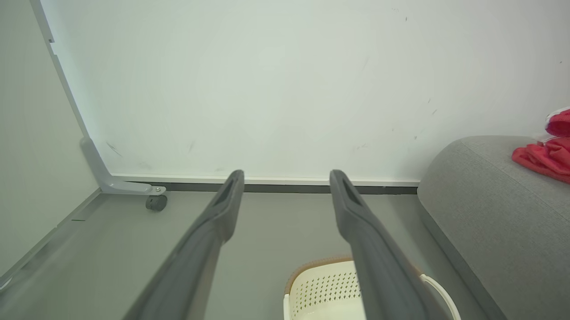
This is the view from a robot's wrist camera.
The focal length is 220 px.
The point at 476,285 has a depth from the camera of 19.5 in.
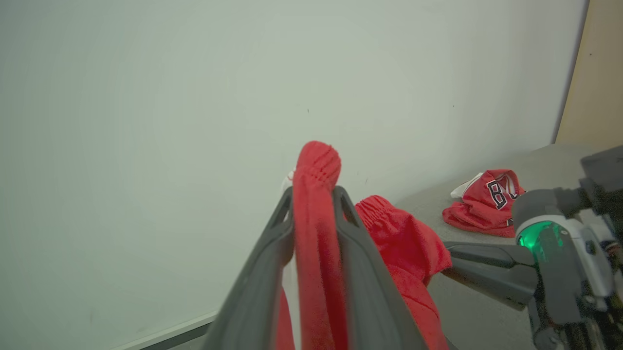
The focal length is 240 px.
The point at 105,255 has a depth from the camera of 20.1 in.
